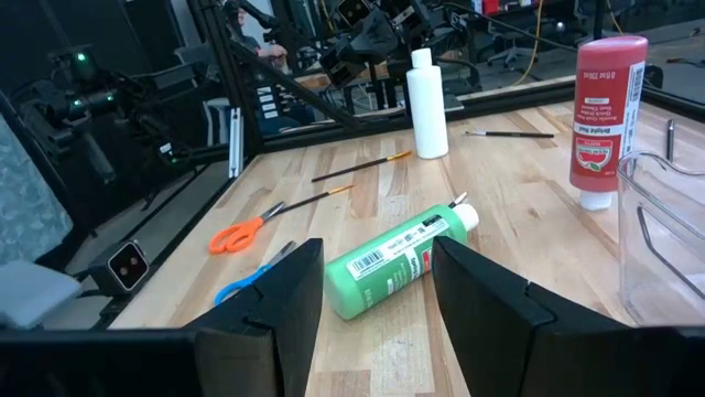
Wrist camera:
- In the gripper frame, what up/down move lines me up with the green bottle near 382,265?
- You'd move 103 millimeters down.
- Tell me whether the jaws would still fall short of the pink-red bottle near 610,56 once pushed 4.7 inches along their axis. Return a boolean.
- true
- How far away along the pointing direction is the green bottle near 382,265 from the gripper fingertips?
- Around 162 millimeters forward.
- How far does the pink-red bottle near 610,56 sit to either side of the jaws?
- Just about 202 millimeters right.
